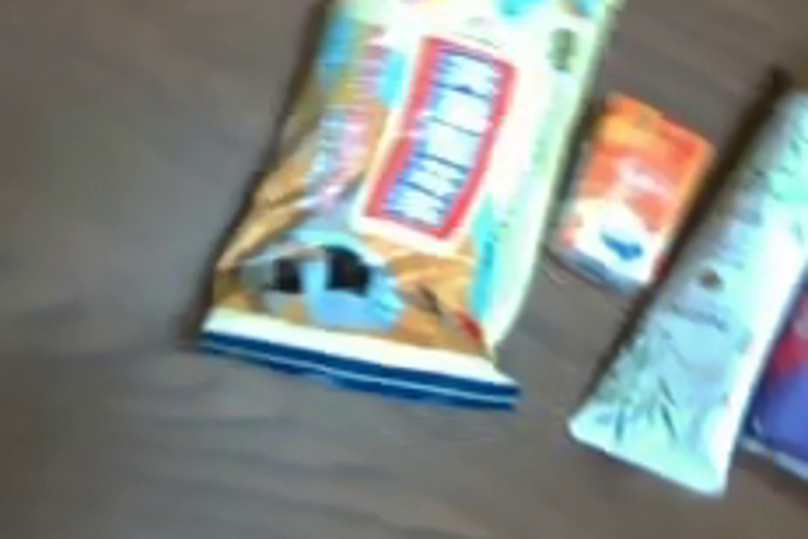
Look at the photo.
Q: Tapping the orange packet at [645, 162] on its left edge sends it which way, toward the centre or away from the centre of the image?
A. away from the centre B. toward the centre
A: A
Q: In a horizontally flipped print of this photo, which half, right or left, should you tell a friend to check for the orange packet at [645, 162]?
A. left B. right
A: A
